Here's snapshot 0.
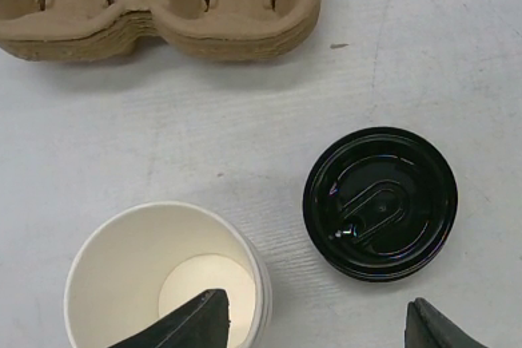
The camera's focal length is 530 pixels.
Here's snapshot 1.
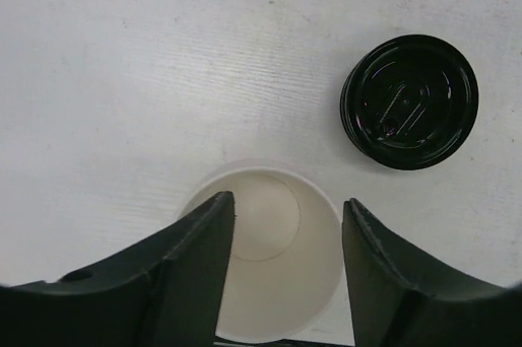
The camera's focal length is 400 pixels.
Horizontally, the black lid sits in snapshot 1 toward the right.
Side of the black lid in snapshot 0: right.
